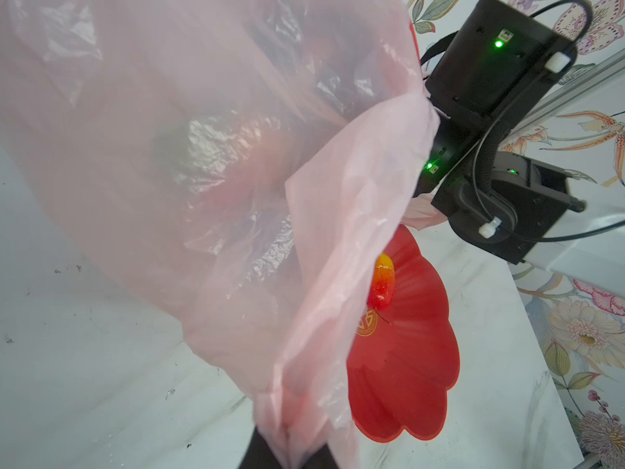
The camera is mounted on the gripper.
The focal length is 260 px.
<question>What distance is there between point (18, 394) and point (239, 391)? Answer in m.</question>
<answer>~0.155 m.</answer>
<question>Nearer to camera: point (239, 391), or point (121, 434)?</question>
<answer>Point (121, 434).</answer>
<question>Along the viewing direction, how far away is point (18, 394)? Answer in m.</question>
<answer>~0.158 m.</answer>
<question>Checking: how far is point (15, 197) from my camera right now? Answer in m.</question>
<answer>~0.188 m.</answer>
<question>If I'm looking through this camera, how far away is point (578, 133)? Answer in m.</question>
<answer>~0.716 m.</answer>
